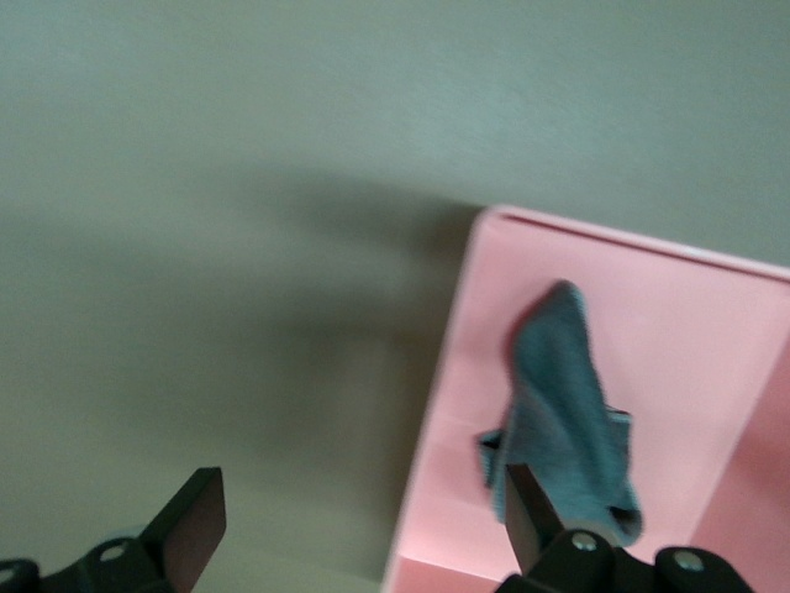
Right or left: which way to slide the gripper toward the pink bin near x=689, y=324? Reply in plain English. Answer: Compared with the jaws, the pink bin near x=689, y=324 is off to the right.
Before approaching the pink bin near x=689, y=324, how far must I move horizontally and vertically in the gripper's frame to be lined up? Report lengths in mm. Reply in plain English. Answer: The in-plane displacement from the gripper axis to the pink bin near x=689, y=324 amounts to 216mm right and 22mm up.
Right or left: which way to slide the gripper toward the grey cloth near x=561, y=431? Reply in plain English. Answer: Compared with the jaws, the grey cloth near x=561, y=431 is off to the right.
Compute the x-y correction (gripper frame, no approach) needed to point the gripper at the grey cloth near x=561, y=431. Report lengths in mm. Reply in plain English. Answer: Aligning the claw with the grey cloth near x=561, y=431 in the gripper frame takes 125mm right and 52mm down.
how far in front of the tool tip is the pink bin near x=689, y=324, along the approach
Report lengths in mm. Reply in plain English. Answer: Moving straight along its axis, the tool tip reaches the level of the pink bin near x=689, y=324 after 170mm.
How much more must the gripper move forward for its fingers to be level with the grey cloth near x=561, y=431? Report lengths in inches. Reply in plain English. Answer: For the fingertips to be even with the grey cloth near x=561, y=431, the arm must advance 6.3in.
